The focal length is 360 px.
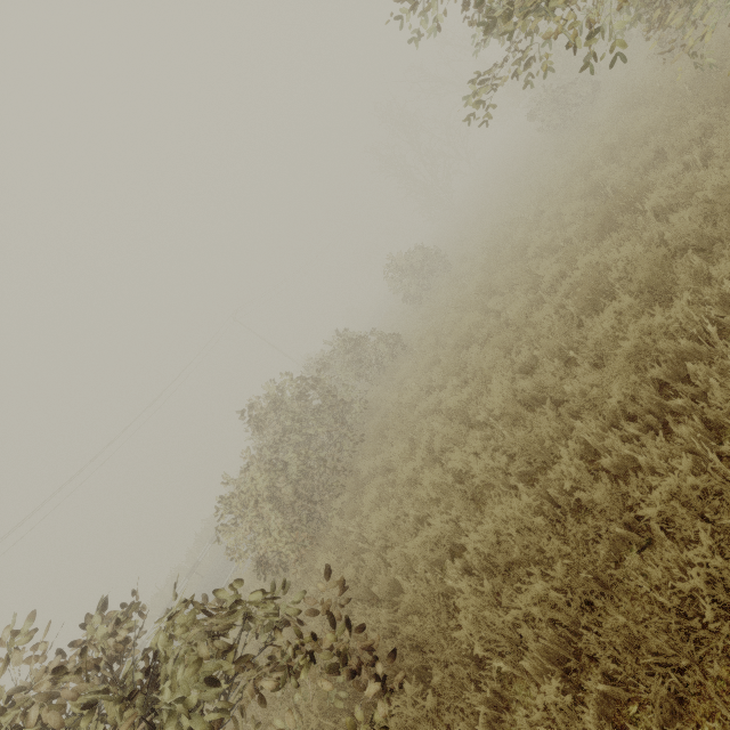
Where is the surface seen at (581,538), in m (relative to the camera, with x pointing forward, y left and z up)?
(3.42, -2.02, -1.63)

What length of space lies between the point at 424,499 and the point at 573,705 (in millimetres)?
3405

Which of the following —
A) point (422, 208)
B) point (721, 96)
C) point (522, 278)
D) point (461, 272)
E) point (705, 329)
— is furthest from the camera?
point (422, 208)

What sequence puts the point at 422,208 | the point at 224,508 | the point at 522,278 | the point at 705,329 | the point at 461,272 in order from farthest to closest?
the point at 422,208 > the point at 461,272 > the point at 224,508 > the point at 522,278 > the point at 705,329

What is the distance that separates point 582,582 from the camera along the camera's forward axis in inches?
119

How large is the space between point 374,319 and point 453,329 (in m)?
22.6

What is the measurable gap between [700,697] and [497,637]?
1392 millimetres

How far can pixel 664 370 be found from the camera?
3803 millimetres

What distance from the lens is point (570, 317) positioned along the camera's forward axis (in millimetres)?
5562

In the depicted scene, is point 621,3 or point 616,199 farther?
point 616,199

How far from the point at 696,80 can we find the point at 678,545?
10160 millimetres

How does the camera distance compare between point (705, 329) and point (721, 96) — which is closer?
point (705, 329)

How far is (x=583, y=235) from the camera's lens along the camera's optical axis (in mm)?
7324

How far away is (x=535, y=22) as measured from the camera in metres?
4.17

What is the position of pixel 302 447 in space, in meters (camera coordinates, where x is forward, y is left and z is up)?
(10.82, 1.84, -2.45)

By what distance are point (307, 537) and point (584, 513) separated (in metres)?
6.39

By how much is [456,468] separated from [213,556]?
77.0 feet

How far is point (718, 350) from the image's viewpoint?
3.59 meters

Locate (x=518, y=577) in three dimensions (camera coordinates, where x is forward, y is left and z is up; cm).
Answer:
(359, -151, -209)

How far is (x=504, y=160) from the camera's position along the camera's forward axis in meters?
25.4

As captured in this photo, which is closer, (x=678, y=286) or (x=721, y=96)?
(x=678, y=286)

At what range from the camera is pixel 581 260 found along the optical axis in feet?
19.3
